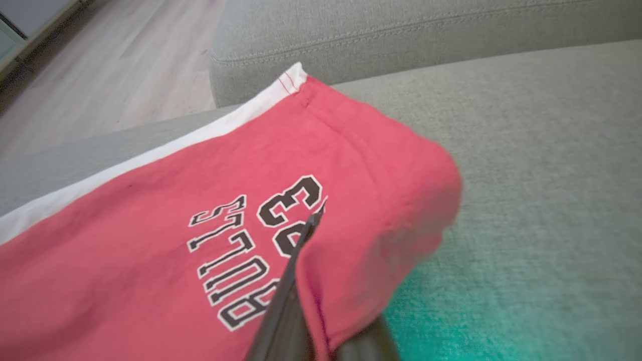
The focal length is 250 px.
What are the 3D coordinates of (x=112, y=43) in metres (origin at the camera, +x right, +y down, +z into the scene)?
(-1.213, -0.917, 1.375)

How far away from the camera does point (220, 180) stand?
125 mm

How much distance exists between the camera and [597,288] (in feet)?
0.24

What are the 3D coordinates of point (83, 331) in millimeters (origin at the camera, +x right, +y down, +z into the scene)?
(-94, 52, 93)

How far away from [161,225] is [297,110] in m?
0.09

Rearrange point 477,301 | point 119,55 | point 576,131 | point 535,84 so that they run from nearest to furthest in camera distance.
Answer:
1. point 477,301
2. point 576,131
3. point 535,84
4. point 119,55

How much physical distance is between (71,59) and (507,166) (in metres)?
2.27

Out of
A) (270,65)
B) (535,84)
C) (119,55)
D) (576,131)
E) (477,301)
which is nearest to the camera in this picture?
(477,301)

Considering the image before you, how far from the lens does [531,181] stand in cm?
9.9

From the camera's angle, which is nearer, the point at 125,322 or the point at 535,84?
the point at 125,322

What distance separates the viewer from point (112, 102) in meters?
1.01

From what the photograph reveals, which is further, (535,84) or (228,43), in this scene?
(228,43)

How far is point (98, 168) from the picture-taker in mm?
177

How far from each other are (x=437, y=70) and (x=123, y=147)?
23.7 cm

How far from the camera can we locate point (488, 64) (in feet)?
0.50

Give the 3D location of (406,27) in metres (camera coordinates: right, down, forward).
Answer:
(0.091, -0.185, 0.259)

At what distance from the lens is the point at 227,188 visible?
0.398 ft

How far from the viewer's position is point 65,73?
1.33 metres

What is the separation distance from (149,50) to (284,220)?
1556 millimetres

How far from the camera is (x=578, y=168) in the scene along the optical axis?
0.10 m

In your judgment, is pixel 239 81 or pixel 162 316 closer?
pixel 162 316

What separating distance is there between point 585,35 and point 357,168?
1.092ft

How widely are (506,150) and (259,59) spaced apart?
28.0cm
